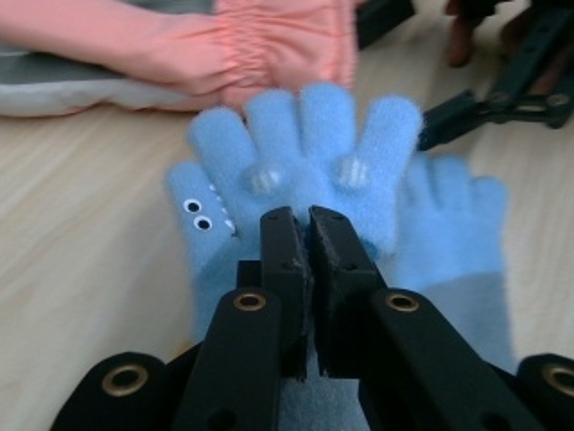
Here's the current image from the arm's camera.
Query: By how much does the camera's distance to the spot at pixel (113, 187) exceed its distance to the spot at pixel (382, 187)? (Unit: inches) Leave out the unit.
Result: 2.3
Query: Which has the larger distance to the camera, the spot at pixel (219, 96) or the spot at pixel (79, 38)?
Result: spot at pixel (219, 96)
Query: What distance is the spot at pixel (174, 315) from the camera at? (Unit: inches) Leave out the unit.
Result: 6.3
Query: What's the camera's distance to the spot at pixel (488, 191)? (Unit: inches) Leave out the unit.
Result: 7.8
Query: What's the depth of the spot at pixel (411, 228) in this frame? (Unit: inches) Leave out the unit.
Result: 7.1
